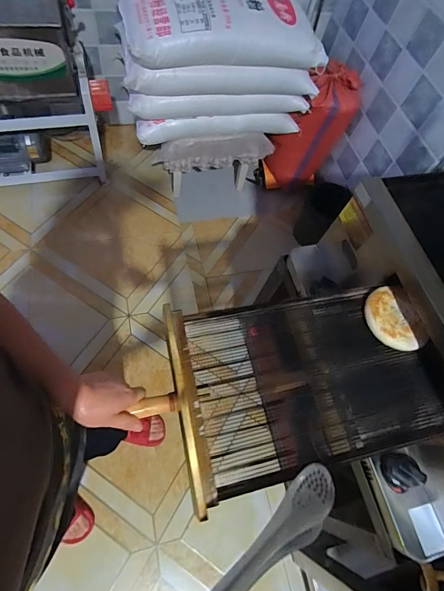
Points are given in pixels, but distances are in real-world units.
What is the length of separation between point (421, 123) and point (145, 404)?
1.429 meters

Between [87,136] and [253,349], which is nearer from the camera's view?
[253,349]

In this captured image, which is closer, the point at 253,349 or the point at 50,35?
the point at 253,349

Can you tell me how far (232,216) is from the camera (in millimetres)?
1821

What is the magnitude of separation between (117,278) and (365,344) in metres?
1.090

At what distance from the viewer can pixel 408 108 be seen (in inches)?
51.32

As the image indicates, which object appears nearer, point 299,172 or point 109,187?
point 109,187

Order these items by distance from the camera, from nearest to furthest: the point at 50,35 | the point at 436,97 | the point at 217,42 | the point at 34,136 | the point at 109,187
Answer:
1. the point at 50,35
2. the point at 217,42
3. the point at 436,97
4. the point at 34,136
5. the point at 109,187

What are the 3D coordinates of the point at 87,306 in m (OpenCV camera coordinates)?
(-0.559, 0.036, 1.402)

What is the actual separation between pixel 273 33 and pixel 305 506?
135.8cm

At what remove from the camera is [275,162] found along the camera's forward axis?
174.3 centimetres

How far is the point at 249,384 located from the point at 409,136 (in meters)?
1.294

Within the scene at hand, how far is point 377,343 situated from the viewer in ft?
2.151

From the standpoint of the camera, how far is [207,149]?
1.478 meters

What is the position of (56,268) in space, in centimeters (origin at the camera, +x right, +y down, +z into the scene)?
(-70.7, -12.4, 142.3)

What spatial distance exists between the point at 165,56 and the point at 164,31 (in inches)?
2.75

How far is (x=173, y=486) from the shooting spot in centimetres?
120.2

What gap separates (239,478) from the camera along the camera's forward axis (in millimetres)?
533

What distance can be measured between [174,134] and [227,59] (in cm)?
35.9

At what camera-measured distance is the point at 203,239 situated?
1.701 m

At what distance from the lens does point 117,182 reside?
5.400 feet

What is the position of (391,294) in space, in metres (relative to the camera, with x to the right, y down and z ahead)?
(0.326, -0.006, 0.679)

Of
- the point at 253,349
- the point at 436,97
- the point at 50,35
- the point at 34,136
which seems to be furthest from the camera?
the point at 34,136
